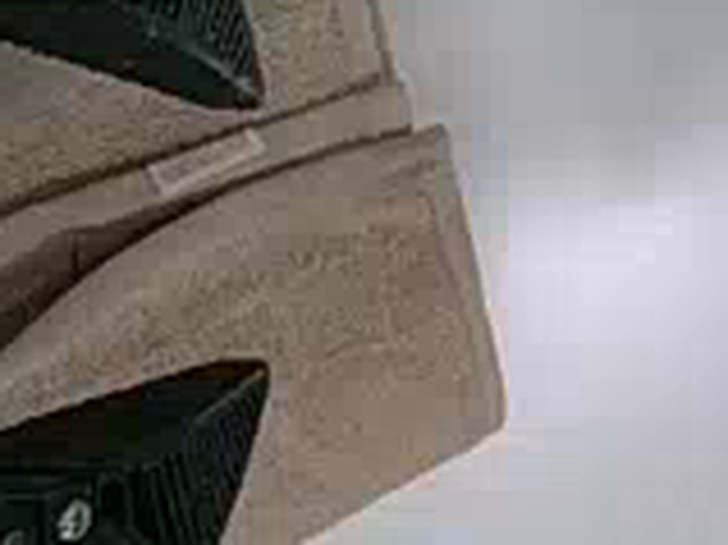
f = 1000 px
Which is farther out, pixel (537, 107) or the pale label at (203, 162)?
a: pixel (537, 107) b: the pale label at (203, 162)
a: pixel (537, 107)
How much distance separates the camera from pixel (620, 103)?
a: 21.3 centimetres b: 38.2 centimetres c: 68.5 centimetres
b: 38.2 centimetres
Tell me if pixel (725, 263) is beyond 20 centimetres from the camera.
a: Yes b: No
a: Yes
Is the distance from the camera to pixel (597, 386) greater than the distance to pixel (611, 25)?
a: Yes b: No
a: Yes
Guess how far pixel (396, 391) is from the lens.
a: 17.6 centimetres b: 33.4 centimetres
b: 33.4 centimetres
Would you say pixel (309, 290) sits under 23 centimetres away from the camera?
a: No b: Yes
a: No
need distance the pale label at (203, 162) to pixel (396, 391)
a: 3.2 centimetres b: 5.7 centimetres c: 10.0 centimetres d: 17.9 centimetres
c: 10.0 centimetres
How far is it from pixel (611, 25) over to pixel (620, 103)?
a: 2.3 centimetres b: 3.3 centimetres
b: 3.3 centimetres
